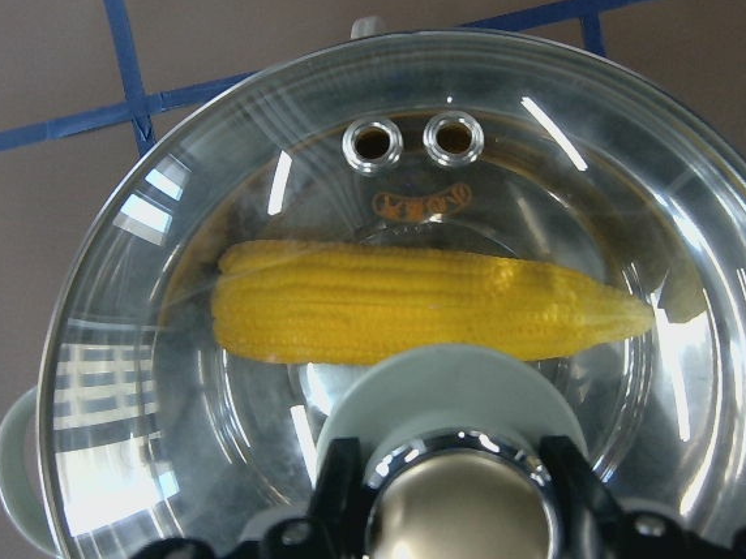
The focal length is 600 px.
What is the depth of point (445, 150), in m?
0.223
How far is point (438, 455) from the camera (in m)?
0.132
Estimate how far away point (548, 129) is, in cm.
20.8
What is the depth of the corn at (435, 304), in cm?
24.1
